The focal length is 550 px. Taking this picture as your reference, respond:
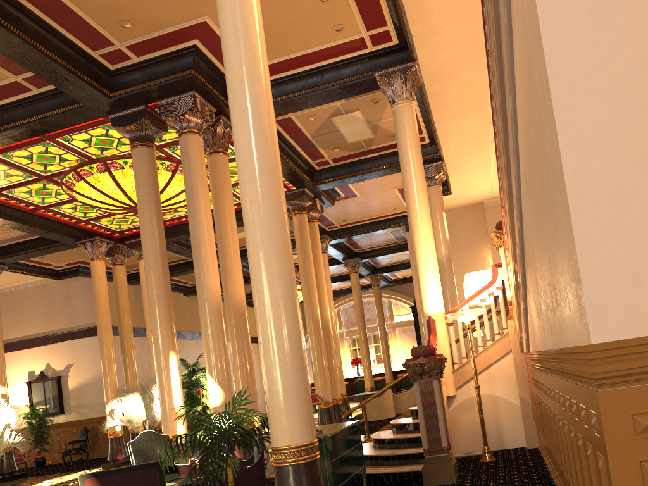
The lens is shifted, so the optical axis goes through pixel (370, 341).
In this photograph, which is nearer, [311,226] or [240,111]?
[240,111]

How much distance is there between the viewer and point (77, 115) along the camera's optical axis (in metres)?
8.31

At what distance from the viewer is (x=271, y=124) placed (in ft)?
14.2

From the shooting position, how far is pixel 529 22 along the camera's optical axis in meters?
2.74

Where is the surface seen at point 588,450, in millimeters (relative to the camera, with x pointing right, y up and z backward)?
(1152, -564, -2841)

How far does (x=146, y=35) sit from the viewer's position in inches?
284

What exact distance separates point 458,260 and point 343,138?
7699 mm

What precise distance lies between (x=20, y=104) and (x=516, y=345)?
323 inches

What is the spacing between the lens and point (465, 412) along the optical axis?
8137 mm

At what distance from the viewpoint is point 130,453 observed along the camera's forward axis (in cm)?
648

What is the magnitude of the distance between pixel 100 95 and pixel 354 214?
9323 mm

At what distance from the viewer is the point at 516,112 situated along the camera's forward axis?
4.02 m

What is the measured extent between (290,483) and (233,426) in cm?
62

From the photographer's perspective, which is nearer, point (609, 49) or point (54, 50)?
point (609, 49)

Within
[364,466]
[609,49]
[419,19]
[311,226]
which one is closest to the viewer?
[609,49]

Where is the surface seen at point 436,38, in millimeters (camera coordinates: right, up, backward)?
(994, 4646, -8443)

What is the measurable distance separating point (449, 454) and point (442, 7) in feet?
20.2

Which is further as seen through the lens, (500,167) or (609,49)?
(500,167)

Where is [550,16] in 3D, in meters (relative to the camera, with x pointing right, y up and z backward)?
(0.80, 1.45, -2.46)

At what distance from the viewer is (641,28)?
237cm

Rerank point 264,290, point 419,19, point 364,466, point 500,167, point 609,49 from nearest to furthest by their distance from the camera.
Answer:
1. point 609,49
2. point 264,290
3. point 500,167
4. point 364,466
5. point 419,19

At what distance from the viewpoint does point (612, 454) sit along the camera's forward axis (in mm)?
2328

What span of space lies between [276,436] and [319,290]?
9.67 meters
